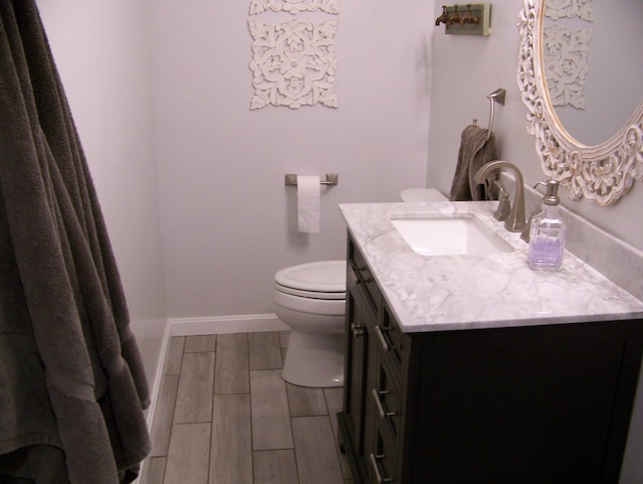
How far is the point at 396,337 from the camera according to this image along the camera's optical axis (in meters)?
1.51

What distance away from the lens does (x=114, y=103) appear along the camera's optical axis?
2.06 m

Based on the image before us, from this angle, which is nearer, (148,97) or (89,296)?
(89,296)

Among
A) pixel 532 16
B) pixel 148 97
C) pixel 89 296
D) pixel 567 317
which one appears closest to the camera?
pixel 89 296

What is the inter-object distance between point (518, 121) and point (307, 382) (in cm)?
132

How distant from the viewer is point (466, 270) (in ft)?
5.20

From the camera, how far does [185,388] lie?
109 inches

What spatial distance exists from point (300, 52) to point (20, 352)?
6.88 ft

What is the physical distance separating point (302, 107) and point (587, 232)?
1581mm

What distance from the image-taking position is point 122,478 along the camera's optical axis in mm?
1348

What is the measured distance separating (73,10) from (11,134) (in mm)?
765

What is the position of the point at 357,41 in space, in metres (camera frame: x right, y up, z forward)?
(0.15, 0.84, 2.90)

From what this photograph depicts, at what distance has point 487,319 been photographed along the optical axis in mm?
1338

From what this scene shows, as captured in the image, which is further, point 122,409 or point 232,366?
point 232,366

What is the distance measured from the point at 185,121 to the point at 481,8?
4.23 feet

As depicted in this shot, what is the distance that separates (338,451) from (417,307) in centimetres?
115

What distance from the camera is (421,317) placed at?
1.34m

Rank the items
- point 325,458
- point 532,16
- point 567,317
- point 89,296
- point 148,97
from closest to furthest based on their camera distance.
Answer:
point 89,296 → point 567,317 → point 532,16 → point 325,458 → point 148,97

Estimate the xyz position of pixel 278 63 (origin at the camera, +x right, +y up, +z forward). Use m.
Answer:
(-0.18, 0.74, 2.87)

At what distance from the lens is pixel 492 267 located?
5.29 feet

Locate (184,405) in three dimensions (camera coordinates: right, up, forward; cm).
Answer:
(-53, -62, 265)

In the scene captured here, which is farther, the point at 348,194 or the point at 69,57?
the point at 348,194

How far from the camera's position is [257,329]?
3266 millimetres
